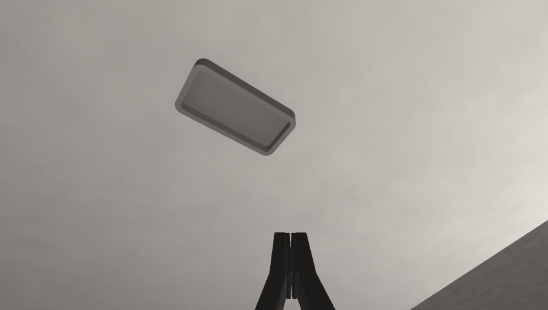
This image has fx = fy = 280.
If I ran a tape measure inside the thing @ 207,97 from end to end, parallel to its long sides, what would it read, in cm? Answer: approx. 8 cm
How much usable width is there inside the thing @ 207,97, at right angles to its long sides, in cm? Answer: approx. 4 cm
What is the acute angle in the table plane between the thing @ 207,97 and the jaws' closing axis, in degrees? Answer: approx. 34°
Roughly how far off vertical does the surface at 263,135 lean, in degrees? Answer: approx. 90°
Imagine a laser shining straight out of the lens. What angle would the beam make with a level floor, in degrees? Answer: approx. 51°
